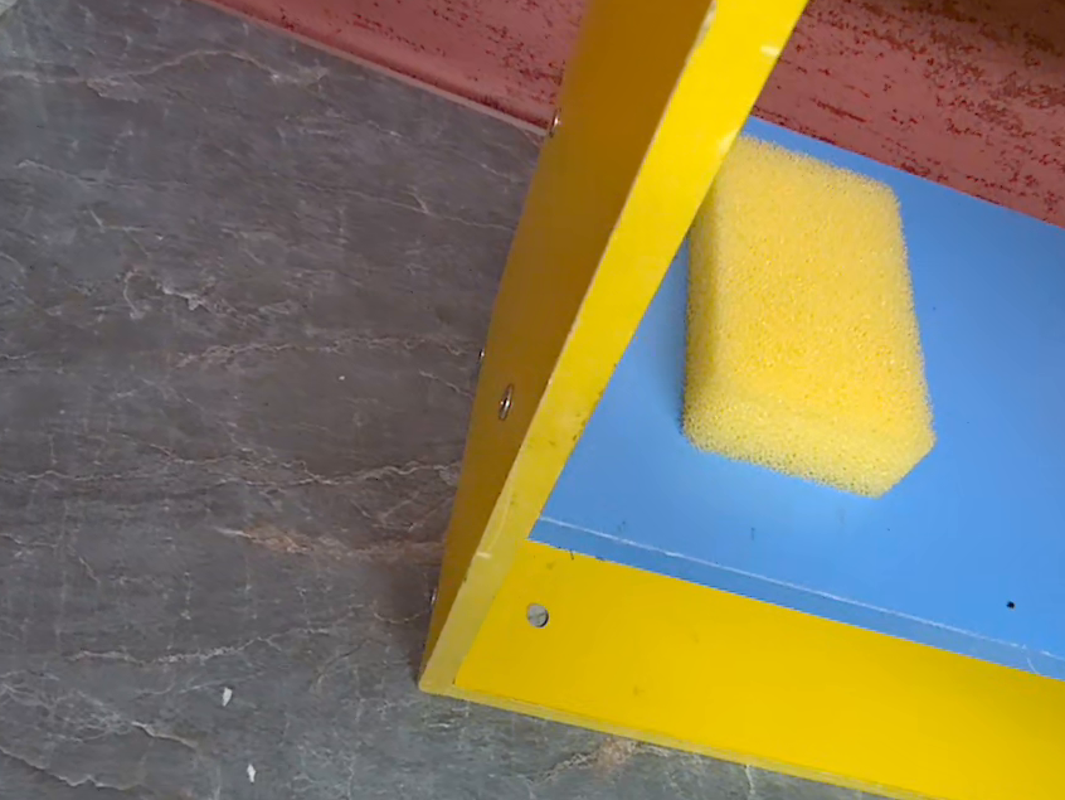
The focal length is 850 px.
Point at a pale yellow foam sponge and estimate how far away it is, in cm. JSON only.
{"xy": [802, 396], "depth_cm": 24.5}
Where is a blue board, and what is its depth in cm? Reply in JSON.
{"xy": [996, 563], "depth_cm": 26.9}
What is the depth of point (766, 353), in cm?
25.0
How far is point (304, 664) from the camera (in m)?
0.338
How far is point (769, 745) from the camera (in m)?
0.363
